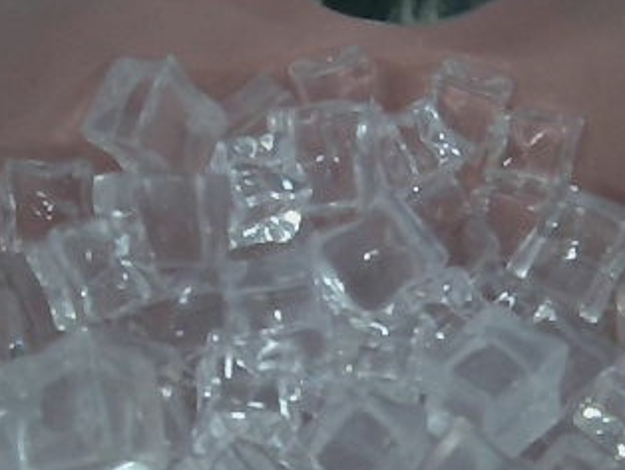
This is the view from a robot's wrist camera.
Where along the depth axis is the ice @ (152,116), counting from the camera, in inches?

Around 8.1 inches.

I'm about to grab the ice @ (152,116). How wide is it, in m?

Around 0.029 meters.

